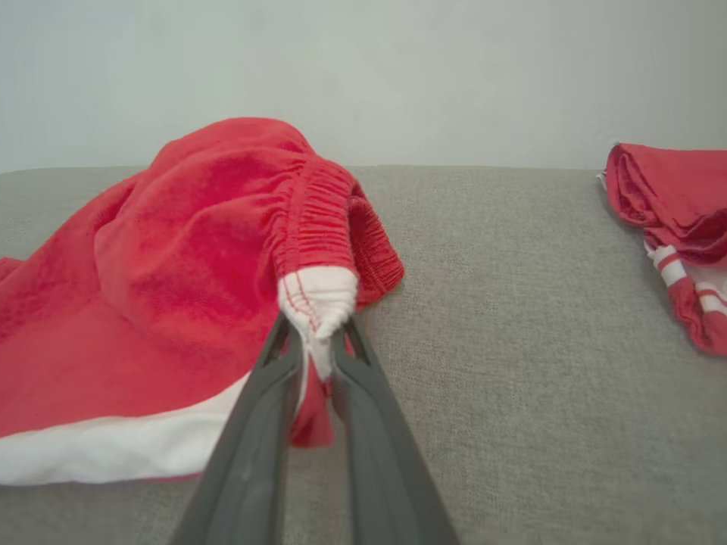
Depth check: is the spot at 560,303 in front of the spot at 488,197 from the camera's point of view? yep
Given the spot at 317,101 and the folded garment seen at 722,242, return the one farther from the camera. Use a full sentence. Between the spot at 317,101 and the folded garment seen at 722,242, the one lying at greater depth is the spot at 317,101.
Give the depth of the spot at 454,171 relative to the camera. Answer in millimetres. Use a full sentence. The distance from the camera to the spot at 454,171 is 367 millimeters.
Find the distance between the spot at 631,428 and the camera. Answer in millimetres. Use a full sentence. The spot at 631,428 is at a depth of 152 millimeters.
In this picture, how far from the camera is the spot at 298,525? Answer in millimetres. Use a full sentence. The spot at 298,525 sits 126 millimeters from the camera.
The spot at 498,57 closer than 300 millimeters to the lens? nope
